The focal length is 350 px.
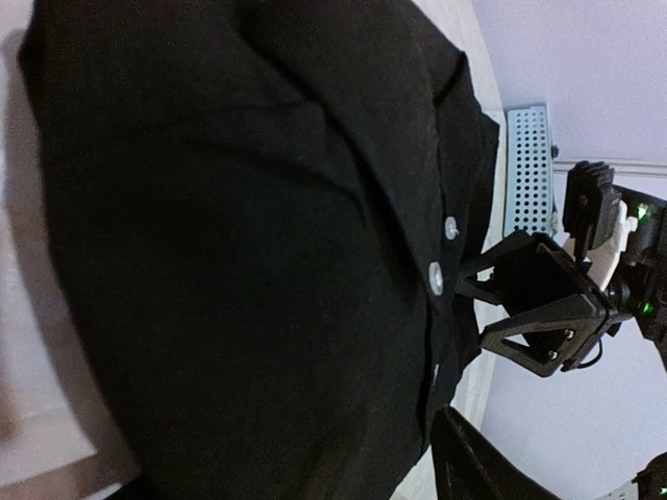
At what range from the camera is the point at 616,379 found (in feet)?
1.67

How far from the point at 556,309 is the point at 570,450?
59.2 cm

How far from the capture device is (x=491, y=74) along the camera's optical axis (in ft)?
1.52

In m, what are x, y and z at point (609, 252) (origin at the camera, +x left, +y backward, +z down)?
(-0.193, -0.194, 0.006)

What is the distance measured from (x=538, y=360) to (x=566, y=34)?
1.641 feet

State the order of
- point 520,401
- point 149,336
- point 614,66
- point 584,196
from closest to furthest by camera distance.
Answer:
point 149,336 → point 584,196 → point 614,66 → point 520,401

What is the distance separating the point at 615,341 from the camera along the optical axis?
0.54m

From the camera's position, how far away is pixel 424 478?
0.29 metres

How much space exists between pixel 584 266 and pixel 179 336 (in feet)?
0.86

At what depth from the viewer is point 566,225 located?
8.33 inches

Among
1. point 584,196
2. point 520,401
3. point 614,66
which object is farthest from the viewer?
point 520,401

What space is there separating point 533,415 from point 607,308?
54.0 centimetres

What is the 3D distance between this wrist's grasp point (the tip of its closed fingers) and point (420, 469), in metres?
0.26

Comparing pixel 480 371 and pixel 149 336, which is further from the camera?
pixel 480 371

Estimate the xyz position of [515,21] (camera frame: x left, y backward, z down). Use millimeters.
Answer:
(-281, -417, -341)

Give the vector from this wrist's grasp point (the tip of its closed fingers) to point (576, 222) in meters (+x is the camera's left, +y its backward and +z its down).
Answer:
(-0.165, -0.107, -0.068)

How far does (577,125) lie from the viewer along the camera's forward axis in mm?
582

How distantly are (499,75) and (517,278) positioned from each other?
45.9 centimetres

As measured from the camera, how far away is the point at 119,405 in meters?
0.06

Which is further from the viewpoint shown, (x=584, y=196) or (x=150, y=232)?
(x=584, y=196)

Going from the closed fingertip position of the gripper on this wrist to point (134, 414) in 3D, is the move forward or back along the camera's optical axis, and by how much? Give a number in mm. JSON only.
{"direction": "back", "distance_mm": 32}

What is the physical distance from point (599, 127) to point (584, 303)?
0.61m

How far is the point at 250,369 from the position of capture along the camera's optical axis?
0.246ft

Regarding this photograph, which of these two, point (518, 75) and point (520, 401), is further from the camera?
point (520, 401)

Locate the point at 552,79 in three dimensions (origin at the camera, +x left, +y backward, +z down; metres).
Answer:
(-0.395, -0.501, -0.294)

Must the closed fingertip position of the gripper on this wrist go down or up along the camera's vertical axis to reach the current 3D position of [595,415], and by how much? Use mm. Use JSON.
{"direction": "down", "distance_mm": 284}

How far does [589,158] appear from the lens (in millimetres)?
666
